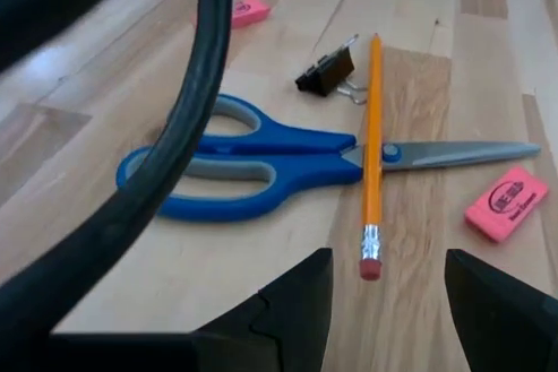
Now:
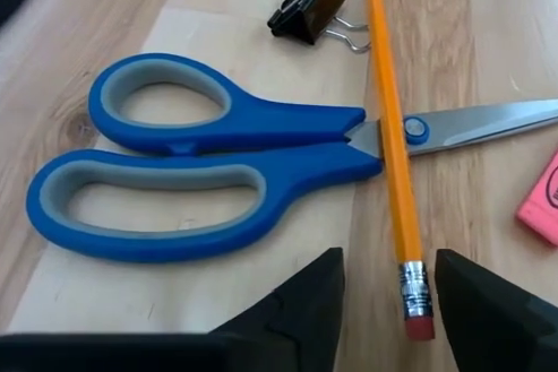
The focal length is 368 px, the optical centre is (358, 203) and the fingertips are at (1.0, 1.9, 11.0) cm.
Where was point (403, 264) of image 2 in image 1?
[365, 226]
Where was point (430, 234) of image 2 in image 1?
[395, 224]
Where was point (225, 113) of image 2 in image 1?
[256, 130]
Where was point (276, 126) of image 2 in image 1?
[290, 141]
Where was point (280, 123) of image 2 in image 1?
[293, 140]
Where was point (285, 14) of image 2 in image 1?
[308, 75]
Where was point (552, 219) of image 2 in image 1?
[492, 220]
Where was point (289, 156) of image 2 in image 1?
[295, 160]
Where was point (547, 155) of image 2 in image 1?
[495, 179]
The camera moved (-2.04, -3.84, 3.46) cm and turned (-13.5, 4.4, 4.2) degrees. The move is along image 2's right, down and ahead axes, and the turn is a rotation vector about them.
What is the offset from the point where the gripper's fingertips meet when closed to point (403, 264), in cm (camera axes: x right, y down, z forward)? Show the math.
In image 1: (365, 226)
Lens distortion: small
Corrected for the turn = (365, 226) rotated by (13.5, -4.4, -4.2) degrees = (335, 139)
Shift in y = 139 − 264 = -125 px
Pixels from centre = 139 − 203 = -64 px
Depth = (focal length × move down − pixels from centre × move ahead) / shift = (368 × (-3.84) − (-64) × 3.46) / (-125) = (-1413.12 − (-221.44)) / (-125) = -1191.68 / (-125) = 9.5 cm
Right of the camera = (x − centre x) × depth / focal length = (403 − 358) × 9.5 / 368 = 1.2 cm
Down from the camera = (y − centre y) × depth / focal length = (264 − 203) × 9.5 / 368 = 1.6 cm
Offset = (right, down, depth) − fingertips = (1.2, 1.6, 9.5) − (1.0, 1.9, 11.0) = (0.2, -0.3, -1.5) cm
Between the fingers? yes
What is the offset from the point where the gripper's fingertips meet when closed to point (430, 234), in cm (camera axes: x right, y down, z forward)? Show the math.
In image 1: (395, 224)
Lens distortion: small
Corrected for the turn = (395, 224) rotated by (13.5, -4.4, -4.2) degrees = (365, 135)
Shift in y = 135 − 234 = -99 px
Pixels from centre = 135 − 203 = -68 px
Depth = (focal length × move down − pixels from centre × move ahead) / shift = (368 × (-3.84) − (-68) × 3.46) / (-99) = (-1413.12 − (-235.28)) / (-99) = -1177.84 / (-99) = 11.9 cm
Right of the camera = (x − centre x) × depth / focal length = (430 − 358) × 11.9 / 368 = 2.3 cm
Down from the camera = (y − centre y) × depth / focal length = (234 − 203) × 11.9 / 368 = 1.0 cm
Offset = (right, down, depth) − fingertips = (2.3, 1.0, 11.9) − (1.0, 1.9, 11.0) = (1.3, -0.9, 0.9) cm
Between the fingers? maybe
